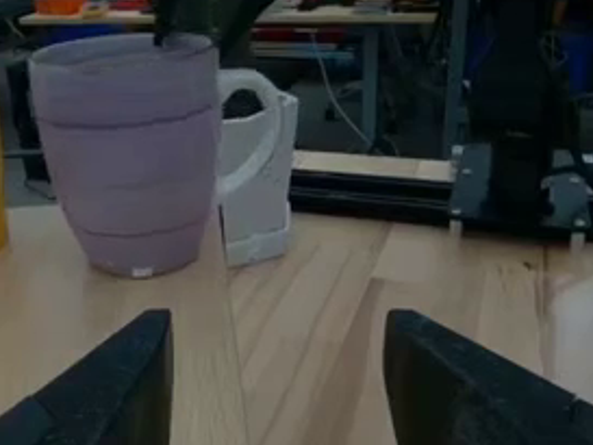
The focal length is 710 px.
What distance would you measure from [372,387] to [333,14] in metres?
2.594

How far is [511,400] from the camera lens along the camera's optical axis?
0.253 feet

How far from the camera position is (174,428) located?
23.9 cm

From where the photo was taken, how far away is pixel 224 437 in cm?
23.6

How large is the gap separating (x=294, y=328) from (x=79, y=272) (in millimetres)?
244

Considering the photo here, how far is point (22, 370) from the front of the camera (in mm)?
266

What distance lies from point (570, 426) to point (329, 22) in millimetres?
2931

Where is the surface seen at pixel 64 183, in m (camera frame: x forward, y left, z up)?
(0.322, 0.110, 0.018)

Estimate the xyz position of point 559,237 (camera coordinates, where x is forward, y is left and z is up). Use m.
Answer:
(0.667, -0.237, -0.014)

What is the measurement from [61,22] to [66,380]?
331.5cm

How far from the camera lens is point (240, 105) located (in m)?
0.621

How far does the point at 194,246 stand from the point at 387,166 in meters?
0.519

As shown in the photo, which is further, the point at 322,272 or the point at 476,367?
the point at 322,272

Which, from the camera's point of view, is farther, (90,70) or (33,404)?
(90,70)

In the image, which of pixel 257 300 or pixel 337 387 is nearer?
pixel 337 387

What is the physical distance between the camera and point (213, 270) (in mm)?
342

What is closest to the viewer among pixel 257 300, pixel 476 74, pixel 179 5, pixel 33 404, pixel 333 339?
pixel 33 404

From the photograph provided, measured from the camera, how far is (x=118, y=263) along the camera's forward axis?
333 millimetres

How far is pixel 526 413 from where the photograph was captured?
7.4cm

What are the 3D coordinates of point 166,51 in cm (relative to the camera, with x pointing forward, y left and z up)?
(32.3, 6.1, 8.0)

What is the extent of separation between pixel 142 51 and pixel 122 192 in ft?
0.228

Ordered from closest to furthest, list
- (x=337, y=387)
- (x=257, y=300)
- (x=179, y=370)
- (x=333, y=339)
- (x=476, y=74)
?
(x=179, y=370) < (x=337, y=387) < (x=333, y=339) < (x=257, y=300) < (x=476, y=74)

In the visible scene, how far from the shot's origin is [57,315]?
0.995 ft
